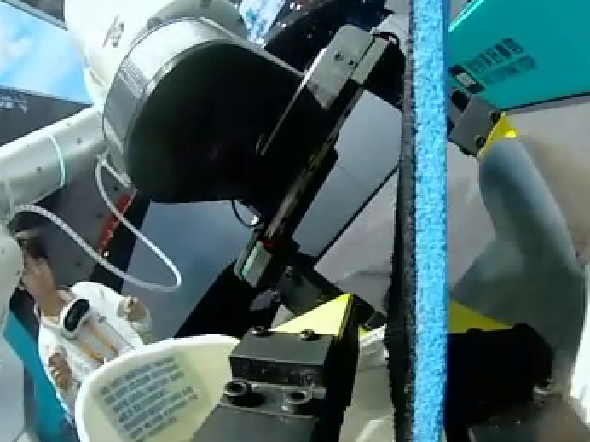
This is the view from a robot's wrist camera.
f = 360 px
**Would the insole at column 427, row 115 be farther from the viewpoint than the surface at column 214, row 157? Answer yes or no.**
no

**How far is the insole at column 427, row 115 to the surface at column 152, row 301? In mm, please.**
~3128 mm

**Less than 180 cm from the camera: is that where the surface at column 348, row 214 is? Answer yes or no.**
no

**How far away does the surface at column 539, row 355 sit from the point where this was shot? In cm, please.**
~6.8 cm

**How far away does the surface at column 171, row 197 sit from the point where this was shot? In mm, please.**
~138 mm

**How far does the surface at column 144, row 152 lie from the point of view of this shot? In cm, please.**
~11.4 cm

